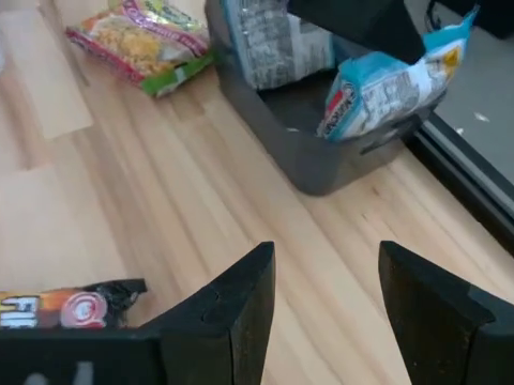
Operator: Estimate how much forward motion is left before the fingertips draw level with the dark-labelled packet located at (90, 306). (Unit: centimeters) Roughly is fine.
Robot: 7
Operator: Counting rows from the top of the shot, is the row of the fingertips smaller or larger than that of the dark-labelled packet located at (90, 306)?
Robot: Smaller.
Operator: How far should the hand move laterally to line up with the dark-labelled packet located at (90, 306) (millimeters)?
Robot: 136 left
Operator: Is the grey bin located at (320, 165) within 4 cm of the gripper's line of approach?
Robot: Yes.
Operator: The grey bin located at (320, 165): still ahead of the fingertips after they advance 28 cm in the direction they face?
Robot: No.
